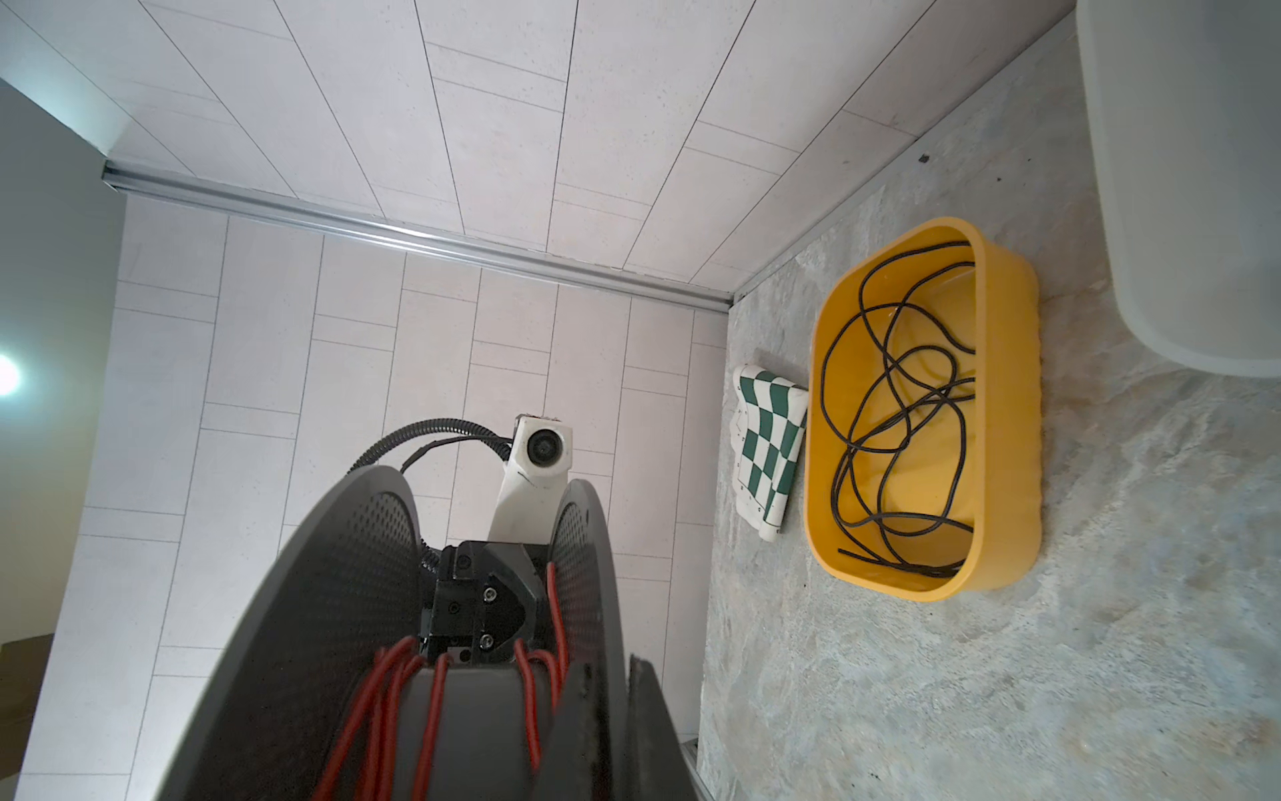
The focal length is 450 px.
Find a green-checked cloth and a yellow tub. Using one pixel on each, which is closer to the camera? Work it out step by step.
Green-checked cloth: at (769, 444), depth ≈ 58.2 cm
Yellow tub: at (1026, 416), depth ≈ 27.6 cm
Compare the depths: 27.6 < 58.2
Closer: yellow tub
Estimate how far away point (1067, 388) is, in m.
0.278
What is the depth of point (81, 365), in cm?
62.4
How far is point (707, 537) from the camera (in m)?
0.808
